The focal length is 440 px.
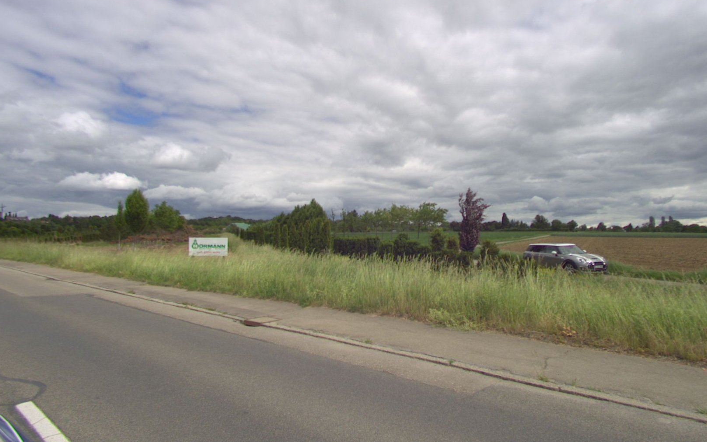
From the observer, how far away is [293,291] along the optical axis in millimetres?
10135

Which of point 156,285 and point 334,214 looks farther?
point 334,214

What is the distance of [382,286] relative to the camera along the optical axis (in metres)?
8.73

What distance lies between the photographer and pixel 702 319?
565 cm

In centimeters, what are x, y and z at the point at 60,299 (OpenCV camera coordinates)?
(-747, 195, 1136)

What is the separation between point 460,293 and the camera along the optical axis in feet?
24.9

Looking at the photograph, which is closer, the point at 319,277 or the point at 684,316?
the point at 684,316

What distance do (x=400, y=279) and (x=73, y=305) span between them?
24.7 ft

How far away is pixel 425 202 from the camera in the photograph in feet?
95.8

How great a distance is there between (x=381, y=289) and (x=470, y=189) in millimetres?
16745

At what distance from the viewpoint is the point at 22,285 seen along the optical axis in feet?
48.1

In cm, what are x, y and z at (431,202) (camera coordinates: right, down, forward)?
(534, -121, 2944)

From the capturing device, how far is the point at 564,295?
7308 millimetres

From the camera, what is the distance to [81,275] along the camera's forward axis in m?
18.3

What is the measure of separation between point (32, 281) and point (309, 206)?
152ft

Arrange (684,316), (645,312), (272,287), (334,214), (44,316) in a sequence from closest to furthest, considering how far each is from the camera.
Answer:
(684,316) < (645,312) < (44,316) < (272,287) < (334,214)

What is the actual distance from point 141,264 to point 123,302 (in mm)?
7627

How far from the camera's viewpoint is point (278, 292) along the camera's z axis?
34.2 ft

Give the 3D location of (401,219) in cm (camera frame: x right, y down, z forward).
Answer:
(371, -11, 3281)

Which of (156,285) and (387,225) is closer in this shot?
(156,285)

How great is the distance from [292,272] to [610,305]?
8.50m

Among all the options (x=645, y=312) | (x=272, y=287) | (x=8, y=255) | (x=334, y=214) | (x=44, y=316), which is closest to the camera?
(x=645, y=312)

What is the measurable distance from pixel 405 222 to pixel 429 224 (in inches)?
123
